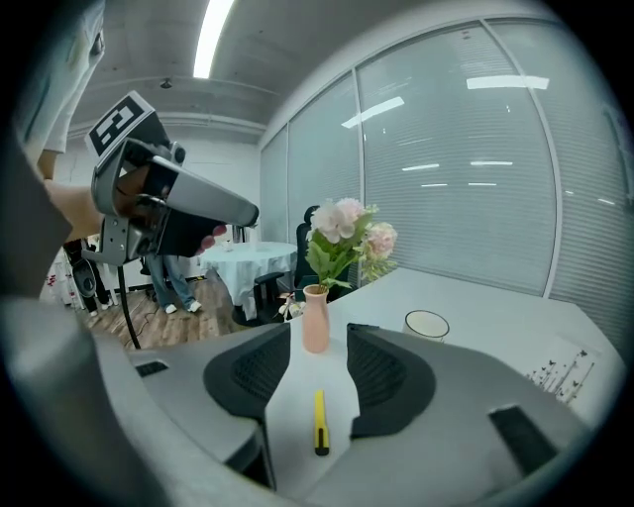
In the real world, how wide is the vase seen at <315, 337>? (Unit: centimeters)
4.8 centimeters
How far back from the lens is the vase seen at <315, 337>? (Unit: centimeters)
26.2 centimeters
